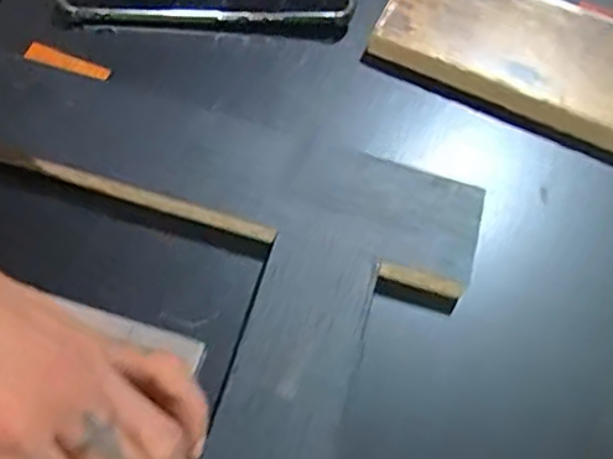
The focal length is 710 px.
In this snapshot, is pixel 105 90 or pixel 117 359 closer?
pixel 117 359

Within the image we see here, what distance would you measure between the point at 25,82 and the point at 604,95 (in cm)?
30.4

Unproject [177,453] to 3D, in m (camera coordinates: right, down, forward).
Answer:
(-0.047, 0.082, 0.261)

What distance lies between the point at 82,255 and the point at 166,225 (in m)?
0.050

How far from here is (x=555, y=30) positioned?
391 millimetres

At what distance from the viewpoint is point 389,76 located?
394 mm

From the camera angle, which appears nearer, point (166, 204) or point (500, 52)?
point (166, 204)

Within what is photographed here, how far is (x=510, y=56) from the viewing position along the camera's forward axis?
387 mm

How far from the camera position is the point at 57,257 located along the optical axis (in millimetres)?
360

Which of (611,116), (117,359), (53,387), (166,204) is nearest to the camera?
(53,387)

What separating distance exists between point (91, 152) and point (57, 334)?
0.123 metres

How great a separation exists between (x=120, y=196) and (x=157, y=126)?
4.1cm

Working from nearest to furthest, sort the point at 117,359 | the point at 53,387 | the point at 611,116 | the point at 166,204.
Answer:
1. the point at 53,387
2. the point at 117,359
3. the point at 166,204
4. the point at 611,116

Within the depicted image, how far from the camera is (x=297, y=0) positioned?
39.3 centimetres

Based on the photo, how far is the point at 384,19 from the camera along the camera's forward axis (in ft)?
1.274

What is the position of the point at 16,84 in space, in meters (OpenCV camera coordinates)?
(-0.152, -0.076, 0.364)

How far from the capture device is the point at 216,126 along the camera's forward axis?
349 millimetres

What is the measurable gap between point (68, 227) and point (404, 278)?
16.7cm

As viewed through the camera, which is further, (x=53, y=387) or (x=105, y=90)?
(x=105, y=90)

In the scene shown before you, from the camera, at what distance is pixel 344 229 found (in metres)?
0.333

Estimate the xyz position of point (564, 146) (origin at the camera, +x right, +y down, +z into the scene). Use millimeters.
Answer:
(136, -44, 381)

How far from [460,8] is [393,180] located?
118 millimetres

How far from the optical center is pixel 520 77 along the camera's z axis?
0.384 metres
